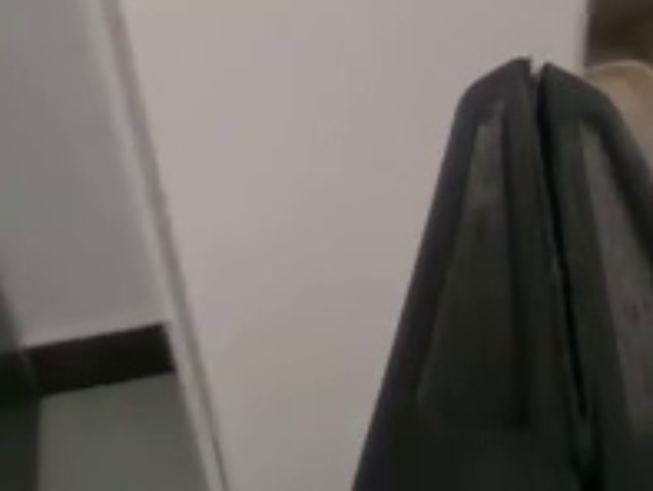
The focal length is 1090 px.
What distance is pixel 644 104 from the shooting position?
2.679 feet

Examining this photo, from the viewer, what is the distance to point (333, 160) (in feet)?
1.992

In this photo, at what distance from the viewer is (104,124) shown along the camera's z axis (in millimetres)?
899

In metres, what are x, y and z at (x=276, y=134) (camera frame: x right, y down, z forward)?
(-0.026, -0.059, 0.585)

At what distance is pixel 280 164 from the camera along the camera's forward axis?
0.602 m

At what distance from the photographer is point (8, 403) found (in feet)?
3.208

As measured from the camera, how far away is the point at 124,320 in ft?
3.536

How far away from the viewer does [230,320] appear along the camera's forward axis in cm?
68.6

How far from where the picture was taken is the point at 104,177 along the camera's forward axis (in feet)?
3.086

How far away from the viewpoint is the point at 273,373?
73.2 cm
